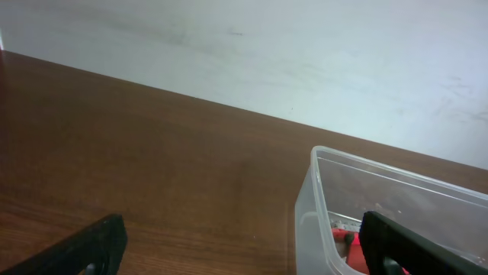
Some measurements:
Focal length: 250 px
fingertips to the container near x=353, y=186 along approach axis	21.0 centimeters
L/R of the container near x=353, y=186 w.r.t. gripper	Right
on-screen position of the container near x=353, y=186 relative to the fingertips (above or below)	Above
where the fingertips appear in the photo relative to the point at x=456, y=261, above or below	Above
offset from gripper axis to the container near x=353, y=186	Right: 15.2 centimeters, then down: 13.9 centimeters
